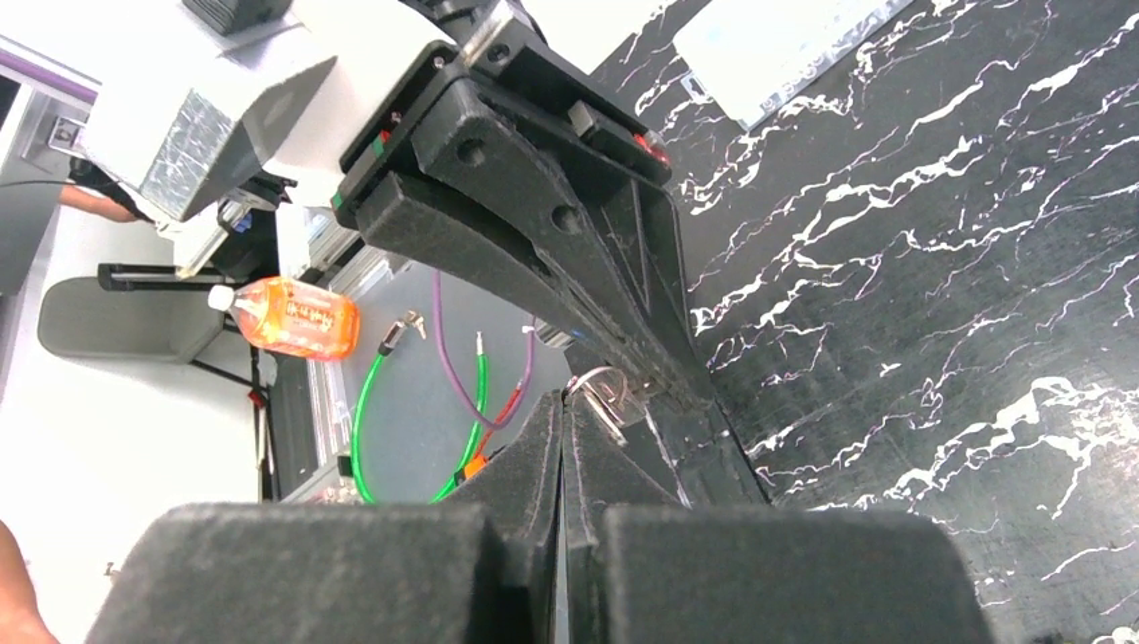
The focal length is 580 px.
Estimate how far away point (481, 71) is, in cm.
14.9
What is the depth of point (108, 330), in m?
2.118
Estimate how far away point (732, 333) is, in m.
0.532
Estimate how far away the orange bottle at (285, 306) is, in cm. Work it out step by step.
Real span ~ 10.4 cm
Edge pixels: (274, 351), (292, 279)
Apparent span = sqrt((292 - 274)**2 + (351 - 279)**2) = 74 px
Depth = focal length * real span / apparent span = 580 * 10.4 / 74 = 81.5 cm
